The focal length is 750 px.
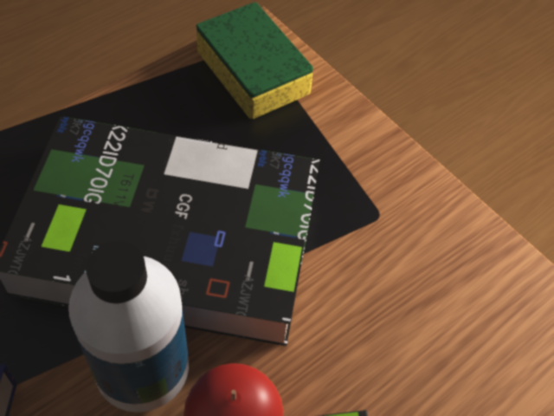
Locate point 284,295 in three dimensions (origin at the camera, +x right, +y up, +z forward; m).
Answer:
(0.005, -0.057, 0.487)

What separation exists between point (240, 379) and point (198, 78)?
297 mm

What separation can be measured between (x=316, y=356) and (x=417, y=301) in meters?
0.085

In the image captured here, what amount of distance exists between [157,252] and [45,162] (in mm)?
114

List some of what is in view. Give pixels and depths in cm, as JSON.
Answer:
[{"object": "bottle", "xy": [131, 327], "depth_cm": 39.4}, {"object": "book", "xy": [175, 219], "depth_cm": 51.6}, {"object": "sponge", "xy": [254, 60], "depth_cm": 61.1}]

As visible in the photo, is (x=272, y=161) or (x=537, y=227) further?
(x=537, y=227)

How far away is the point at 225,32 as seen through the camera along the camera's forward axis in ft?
2.058

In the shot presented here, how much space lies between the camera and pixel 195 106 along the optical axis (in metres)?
0.622

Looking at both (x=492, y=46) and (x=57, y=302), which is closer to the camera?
(x=57, y=302)

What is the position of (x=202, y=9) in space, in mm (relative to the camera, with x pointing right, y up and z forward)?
(-187, 496, 1866)

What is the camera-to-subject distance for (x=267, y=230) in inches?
20.27

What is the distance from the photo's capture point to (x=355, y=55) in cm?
180.0

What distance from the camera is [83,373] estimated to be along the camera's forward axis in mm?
488

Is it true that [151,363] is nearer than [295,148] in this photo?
Yes

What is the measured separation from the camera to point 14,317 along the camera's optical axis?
50.8cm

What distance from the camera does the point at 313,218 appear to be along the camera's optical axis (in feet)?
1.853

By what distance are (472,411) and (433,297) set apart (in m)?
0.084

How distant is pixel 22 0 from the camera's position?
1852 millimetres
